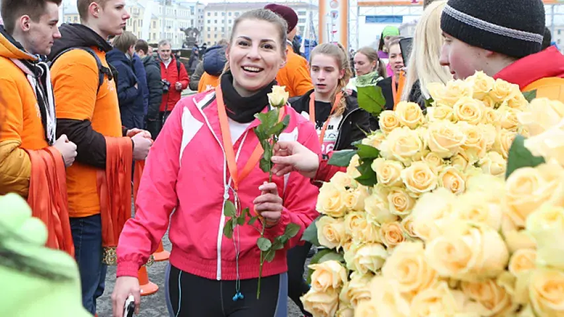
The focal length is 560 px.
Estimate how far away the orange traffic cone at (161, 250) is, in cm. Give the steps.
Edges: (161, 240), (161, 261)
True size: about 19.6 cm
Size in the image = 261 - 240 = 21 px
Depth = focal length * true size / size in the image = 560 * 19.6 / 21 = 522.7 cm
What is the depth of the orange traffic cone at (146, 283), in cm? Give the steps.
Edges: (144, 265), (149, 295)
True size: about 23.6 cm
Size in the image = sqrt((149 - 144)^2 + (295 - 265)^2) = 30 px
Depth = focal length * true size / size in the image = 560 * 23.6 / 30 = 440.5 cm
